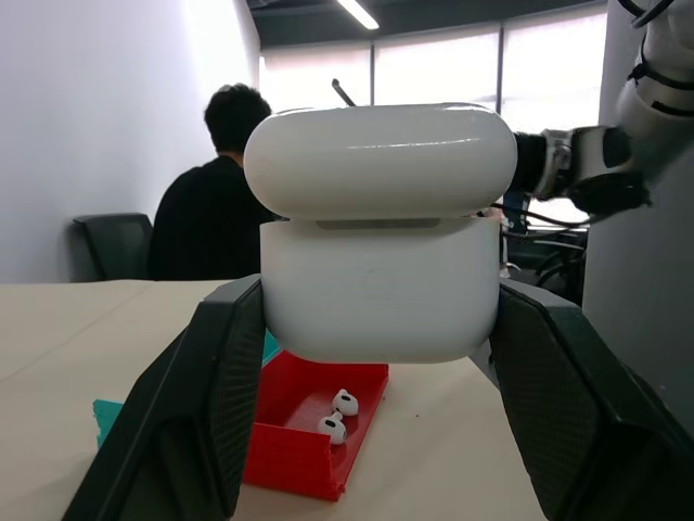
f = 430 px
**Distance from camera to pixel x=333, y=267: does it exceed 0.11 metres?**
no

**Distance from camera to pixel x=591, y=361: does it exceed 0.028 metres?**
yes

**Distance from camera to pixel x=283, y=192: does it exceed 0.1 metres?**
no

**Distance from camera to pixel x=600, y=187: does it exceed 0.9 metres?**
no

